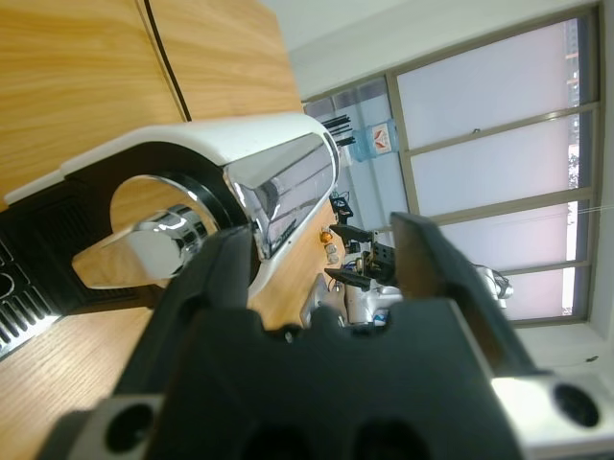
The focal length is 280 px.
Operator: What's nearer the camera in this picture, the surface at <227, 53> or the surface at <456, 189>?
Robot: The surface at <227, 53>.
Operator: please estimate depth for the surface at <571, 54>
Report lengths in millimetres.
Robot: Roughly 1864 mm.
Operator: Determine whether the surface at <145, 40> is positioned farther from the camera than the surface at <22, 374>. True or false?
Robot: True.
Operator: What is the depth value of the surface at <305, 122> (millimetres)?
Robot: Roughly 247 mm.
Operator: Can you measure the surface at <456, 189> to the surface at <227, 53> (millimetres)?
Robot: Roughly 2346 mm.
